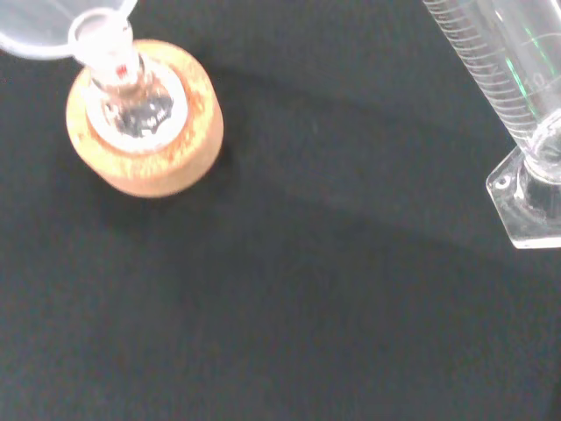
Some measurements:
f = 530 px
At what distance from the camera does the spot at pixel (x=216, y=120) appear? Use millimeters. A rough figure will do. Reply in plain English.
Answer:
The depth at the spot at pixel (x=216, y=120) is 291 mm.
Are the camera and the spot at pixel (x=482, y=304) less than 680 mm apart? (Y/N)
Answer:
Y.
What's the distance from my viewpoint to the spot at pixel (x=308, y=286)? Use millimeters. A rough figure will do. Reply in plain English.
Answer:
The camera is separated from the spot at pixel (x=308, y=286) by 283 mm.
